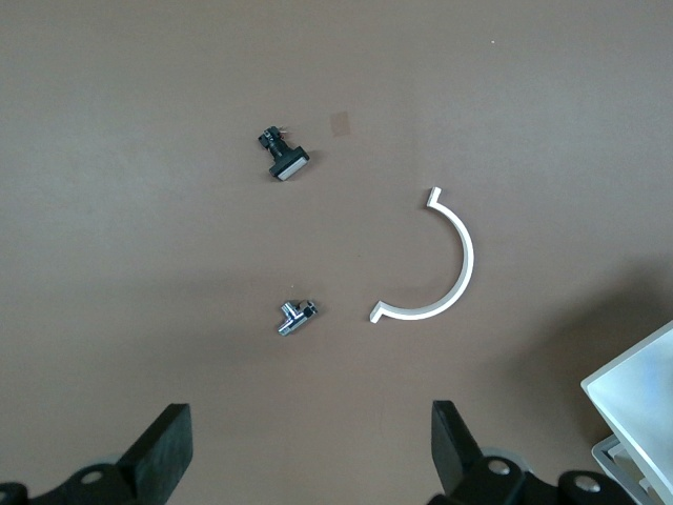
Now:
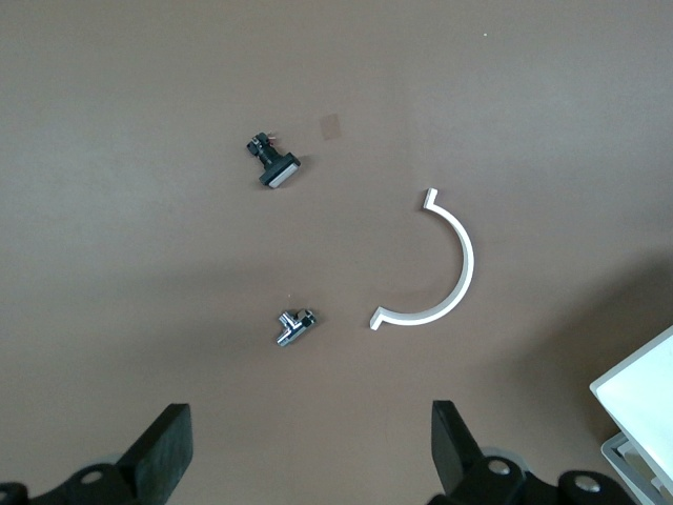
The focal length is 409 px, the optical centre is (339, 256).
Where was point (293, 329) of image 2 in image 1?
[295, 319]
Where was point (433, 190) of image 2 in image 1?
[437, 189]
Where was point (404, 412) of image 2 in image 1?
[400, 407]
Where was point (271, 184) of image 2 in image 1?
[280, 176]
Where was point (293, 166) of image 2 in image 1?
[303, 160]
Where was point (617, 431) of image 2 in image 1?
[609, 433]
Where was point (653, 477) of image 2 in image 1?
[642, 478]
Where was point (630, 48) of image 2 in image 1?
[631, 61]
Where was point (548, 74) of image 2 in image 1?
[552, 82]
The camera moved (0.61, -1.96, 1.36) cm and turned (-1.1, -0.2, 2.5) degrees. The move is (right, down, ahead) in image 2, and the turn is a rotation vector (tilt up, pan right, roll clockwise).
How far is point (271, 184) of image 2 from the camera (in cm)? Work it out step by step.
Match in image 1: (280, 176)
Lens distortion: small
With the camera's turn undone = (280, 176) rotated by (1.1, 0.2, -2.5) degrees = (278, 170)
Disparity in y = 170 - 184 = -14 px
Pixels from centre = 170 - 256 = -86 px
Depth = (focal length * move down - pixels from centre * move ahead) / disparity = (409 * (-1.96) - (-86) * 1.36) / (-14) = (-801.64 - (-116.96)) / (-14) = -684.68 / (-14) = 48.9 cm
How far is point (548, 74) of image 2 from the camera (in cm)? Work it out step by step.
Match in image 1: (552, 82)
Lens distortion: small
With the camera's turn undone = (552, 82) rotated by (1.1, 0.2, -2.5) degrees = (548, 63)
Disparity in y = 63 - 74 = -11 px
Pixels from centre = 63 - 256 = -193 px
Depth = (focal length * move down - pixels from centre * move ahead) / disparity = (409 * (-1.96) - (-193) * 1.36) / (-11) = (-801.64 - (-262.48)) / (-11) = -539.16 / (-11) = 49.0 cm
